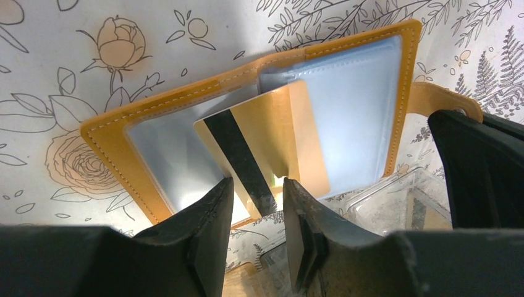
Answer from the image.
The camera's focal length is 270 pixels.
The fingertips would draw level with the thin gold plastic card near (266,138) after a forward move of 10 mm.
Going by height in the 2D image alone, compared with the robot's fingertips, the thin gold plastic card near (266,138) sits higher.
